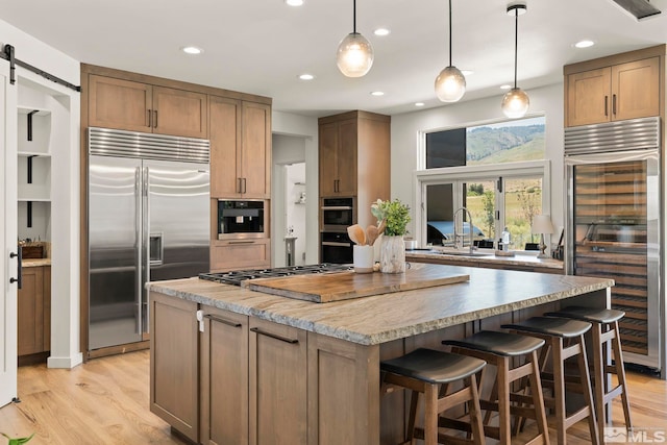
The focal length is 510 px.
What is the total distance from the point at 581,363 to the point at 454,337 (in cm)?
71

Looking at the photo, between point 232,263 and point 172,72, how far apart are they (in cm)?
208

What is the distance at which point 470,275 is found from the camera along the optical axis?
133 inches

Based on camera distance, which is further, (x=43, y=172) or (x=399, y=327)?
(x=43, y=172)

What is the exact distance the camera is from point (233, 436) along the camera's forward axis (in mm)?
2414

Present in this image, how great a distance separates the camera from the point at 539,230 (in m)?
5.03

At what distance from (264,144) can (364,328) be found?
4.39 metres

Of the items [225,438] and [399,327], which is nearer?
[399,327]

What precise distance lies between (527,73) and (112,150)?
12.9 ft

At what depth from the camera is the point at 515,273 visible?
11.6 feet

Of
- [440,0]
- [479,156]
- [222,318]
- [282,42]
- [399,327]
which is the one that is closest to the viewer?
[399,327]

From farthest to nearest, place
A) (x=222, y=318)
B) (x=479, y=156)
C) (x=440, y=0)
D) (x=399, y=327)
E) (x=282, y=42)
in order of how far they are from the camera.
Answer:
(x=479, y=156) > (x=282, y=42) > (x=440, y=0) > (x=222, y=318) > (x=399, y=327)

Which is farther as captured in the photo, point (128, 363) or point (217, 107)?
point (217, 107)

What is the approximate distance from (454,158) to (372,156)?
1055mm

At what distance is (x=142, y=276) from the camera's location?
478cm

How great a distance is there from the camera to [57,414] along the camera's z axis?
3334mm

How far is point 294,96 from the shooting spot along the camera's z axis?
5.77 meters

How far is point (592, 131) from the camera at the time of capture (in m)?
4.37

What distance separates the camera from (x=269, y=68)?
15.3 feet

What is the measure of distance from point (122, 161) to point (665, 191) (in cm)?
463

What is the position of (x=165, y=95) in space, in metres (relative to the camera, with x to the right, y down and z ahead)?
(-1.66, -1.25, 5.04)

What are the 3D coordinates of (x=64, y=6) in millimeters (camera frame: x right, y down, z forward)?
(-1725, -1382, 3268)

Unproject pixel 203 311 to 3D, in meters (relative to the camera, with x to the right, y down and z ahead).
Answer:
(-0.66, 0.45, 2.59)
